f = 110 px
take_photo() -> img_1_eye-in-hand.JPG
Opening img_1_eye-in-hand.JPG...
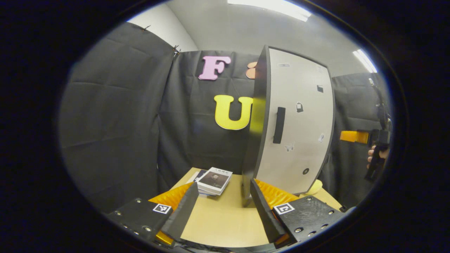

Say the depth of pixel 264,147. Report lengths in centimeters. About 42.3 cm.
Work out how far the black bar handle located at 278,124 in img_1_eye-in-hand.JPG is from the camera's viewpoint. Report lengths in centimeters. About 37.1 cm.
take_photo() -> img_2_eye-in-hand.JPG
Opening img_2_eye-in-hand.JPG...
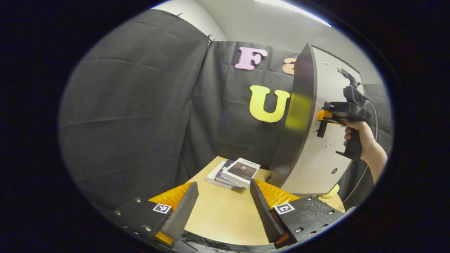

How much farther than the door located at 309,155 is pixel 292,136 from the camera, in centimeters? About 13.8 cm.
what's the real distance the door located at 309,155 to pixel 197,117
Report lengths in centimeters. About 91.2 cm.
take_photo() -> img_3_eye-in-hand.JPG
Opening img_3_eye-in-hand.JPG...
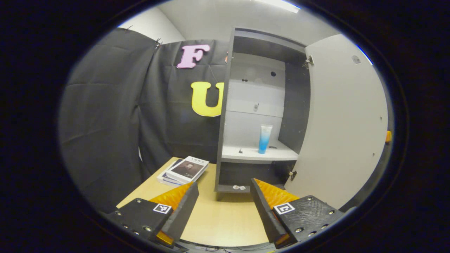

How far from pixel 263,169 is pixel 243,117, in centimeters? About 40.8 cm.
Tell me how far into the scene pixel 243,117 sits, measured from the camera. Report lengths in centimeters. About 70.1 cm.
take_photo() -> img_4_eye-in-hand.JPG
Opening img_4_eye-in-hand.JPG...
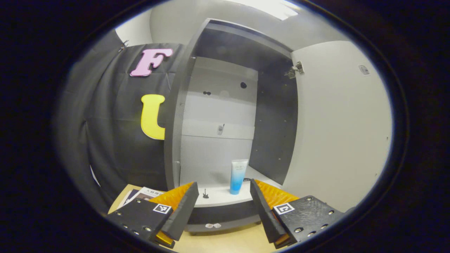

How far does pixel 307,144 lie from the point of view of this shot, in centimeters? About 28.1 cm.
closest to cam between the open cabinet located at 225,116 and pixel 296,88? Pixel 296,88.
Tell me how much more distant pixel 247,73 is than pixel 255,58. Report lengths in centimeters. About 17.2 cm.
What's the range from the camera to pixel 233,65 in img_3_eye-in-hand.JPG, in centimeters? About 63.9 cm.
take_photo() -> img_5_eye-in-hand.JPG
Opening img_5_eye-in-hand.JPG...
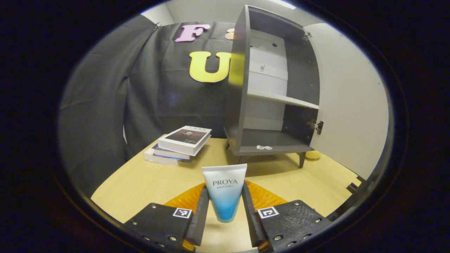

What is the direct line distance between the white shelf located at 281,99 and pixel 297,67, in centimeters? About 44.1 cm.
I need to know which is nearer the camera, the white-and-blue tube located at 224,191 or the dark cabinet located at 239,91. The white-and-blue tube.
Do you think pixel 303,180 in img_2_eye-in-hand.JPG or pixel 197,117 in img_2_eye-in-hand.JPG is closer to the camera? Pixel 303,180 in img_2_eye-in-hand.JPG.
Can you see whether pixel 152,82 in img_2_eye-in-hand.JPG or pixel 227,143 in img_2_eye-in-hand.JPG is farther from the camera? Pixel 227,143 in img_2_eye-in-hand.JPG.
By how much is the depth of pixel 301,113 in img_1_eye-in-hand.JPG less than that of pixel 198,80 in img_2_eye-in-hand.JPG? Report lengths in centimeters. 58.9 cm.
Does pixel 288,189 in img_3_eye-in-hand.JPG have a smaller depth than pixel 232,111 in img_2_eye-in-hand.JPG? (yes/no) Yes.
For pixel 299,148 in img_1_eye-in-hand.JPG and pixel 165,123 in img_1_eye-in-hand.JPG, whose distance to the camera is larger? Pixel 165,123 in img_1_eye-in-hand.JPG.
